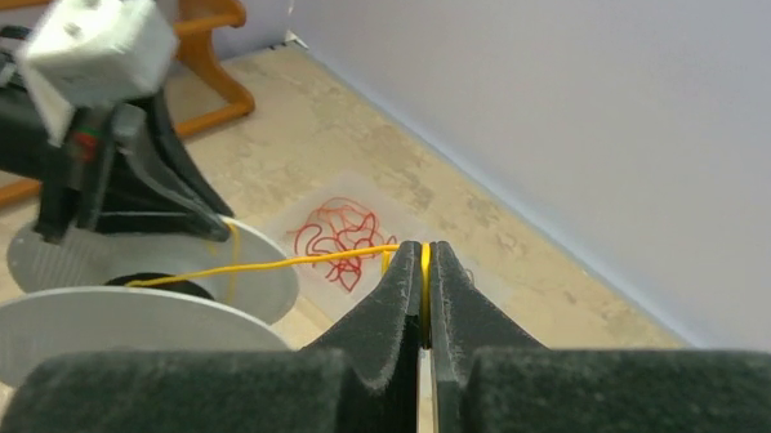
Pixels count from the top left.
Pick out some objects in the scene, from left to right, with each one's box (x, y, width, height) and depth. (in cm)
clear plastic tray: [263, 171, 245, 150], 81.6 cm
red string: [289, 197, 108, 96], 78.6 cm

